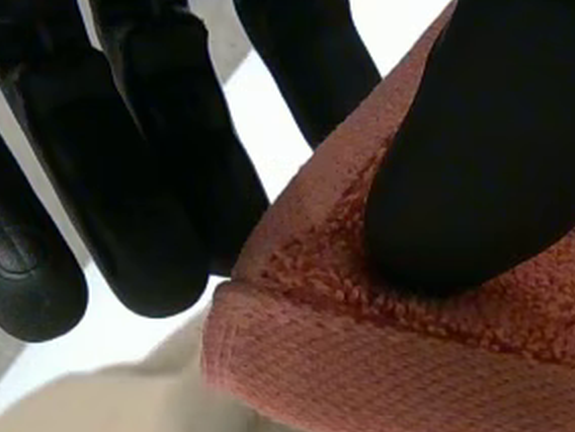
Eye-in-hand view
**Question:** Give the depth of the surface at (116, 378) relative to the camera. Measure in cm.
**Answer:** Around 33.4 centimetres.

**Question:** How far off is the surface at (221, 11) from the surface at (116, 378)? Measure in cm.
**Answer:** Around 39.6 centimetres.

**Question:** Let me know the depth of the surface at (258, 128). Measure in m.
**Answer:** Around 0.538 metres.

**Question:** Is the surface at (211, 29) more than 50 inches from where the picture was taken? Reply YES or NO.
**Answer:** NO.

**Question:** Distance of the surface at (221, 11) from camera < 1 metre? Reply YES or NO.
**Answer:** YES.

